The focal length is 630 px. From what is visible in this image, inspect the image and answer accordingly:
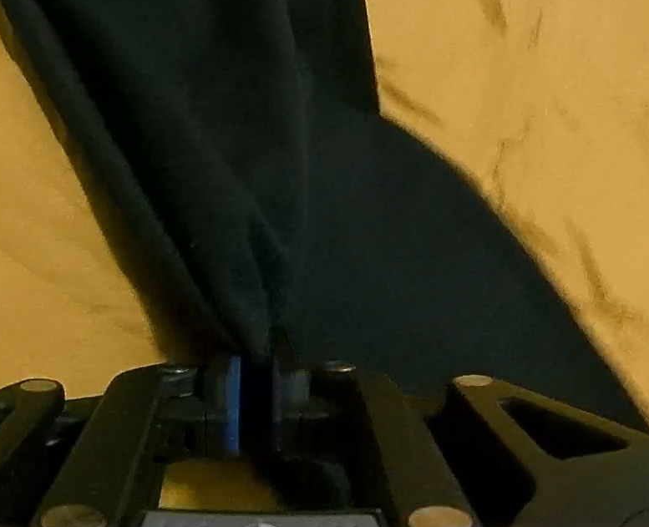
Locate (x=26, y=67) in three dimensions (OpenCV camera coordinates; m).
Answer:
(-0.084, -0.055, 0.156)

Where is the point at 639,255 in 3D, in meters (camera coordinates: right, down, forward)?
(0.246, 0.000, 0.443)

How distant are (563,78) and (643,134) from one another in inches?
6.22

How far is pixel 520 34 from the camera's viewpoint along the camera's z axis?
444 millimetres

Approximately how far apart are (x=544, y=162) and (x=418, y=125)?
124 millimetres

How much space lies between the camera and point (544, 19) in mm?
489

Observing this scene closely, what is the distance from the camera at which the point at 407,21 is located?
1.116 ft

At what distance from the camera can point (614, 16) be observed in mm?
665

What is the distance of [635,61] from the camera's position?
2.113ft

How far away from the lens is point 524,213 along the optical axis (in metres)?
0.349

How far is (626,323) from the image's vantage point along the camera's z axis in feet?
1.289

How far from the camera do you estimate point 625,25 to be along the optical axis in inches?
27.07

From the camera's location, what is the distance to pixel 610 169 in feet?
1.521

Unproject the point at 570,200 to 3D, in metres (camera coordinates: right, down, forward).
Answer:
(0.166, -0.039, 0.395)
